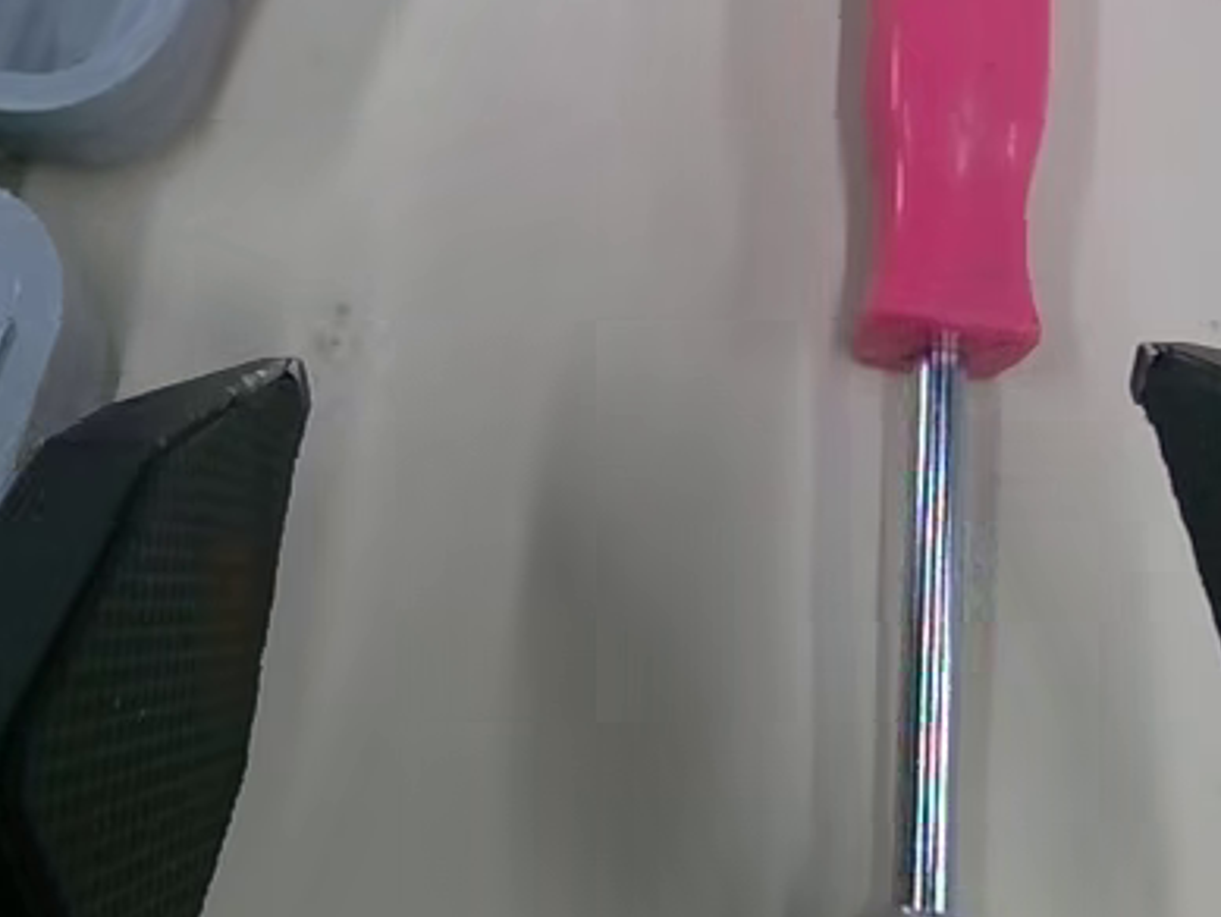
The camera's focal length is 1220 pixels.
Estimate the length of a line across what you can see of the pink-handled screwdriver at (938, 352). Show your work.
Real span: about 1.7 cm
Edges: (858, 349), (1021, 356)
Span in pixels = sqrt((1021 - 858)^2 + (356 - 349)^2) = 163 px
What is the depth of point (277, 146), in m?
0.15
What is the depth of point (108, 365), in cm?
13.7
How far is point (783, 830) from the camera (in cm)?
12.5
